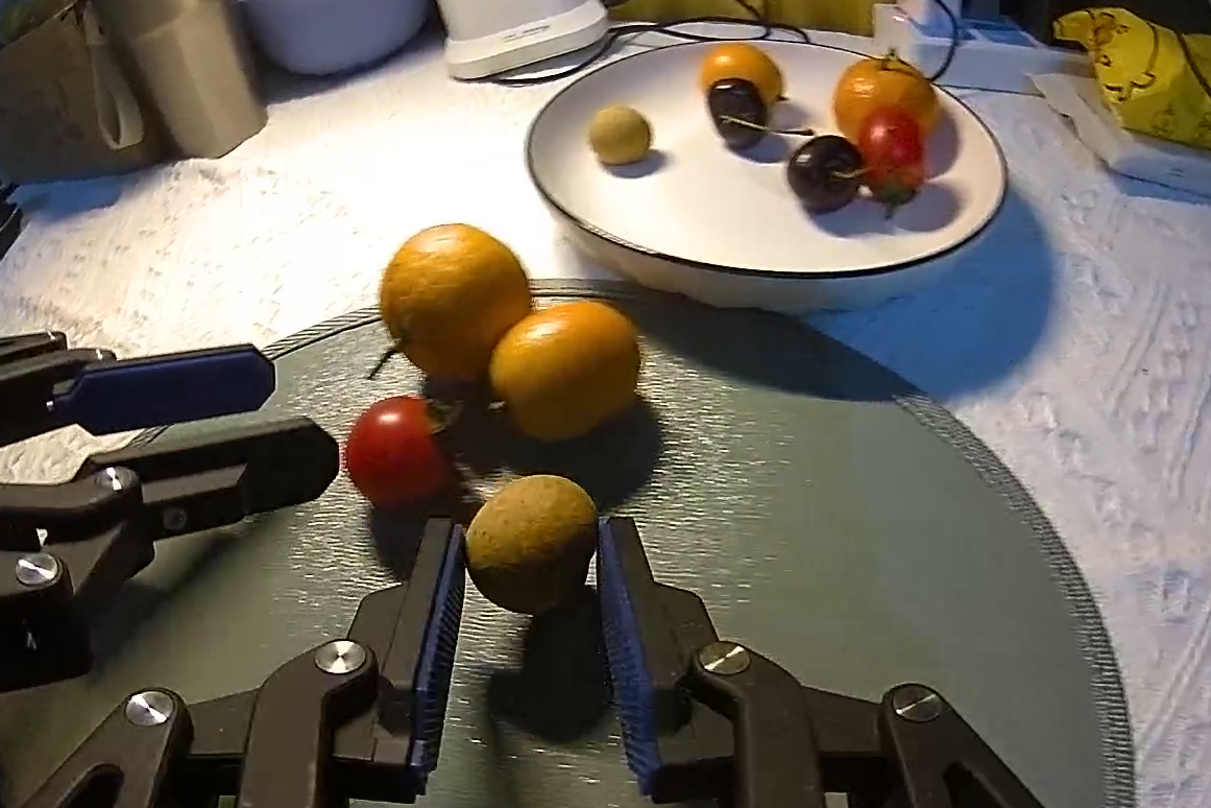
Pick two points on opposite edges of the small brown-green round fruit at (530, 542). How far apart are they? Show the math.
Real size ≈ 2.7 cm
Endpoints: (511, 610), (549, 475)
Size in pixels = sqrt((549 - 511)^2 + (610 - 475)^2) = 140 px
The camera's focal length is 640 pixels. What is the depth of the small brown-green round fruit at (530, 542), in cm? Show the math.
Distance = focal length * real size / size in pixels = 640 * 2.7 / 140 = 12.3 cm
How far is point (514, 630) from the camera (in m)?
0.134
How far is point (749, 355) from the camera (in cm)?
17.2
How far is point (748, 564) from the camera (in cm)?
13.2
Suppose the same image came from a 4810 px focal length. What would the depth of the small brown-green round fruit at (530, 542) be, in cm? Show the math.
Distance = focal length * real size / size in pixels = 4810 * 2.7 / 140 = 92.8 cm
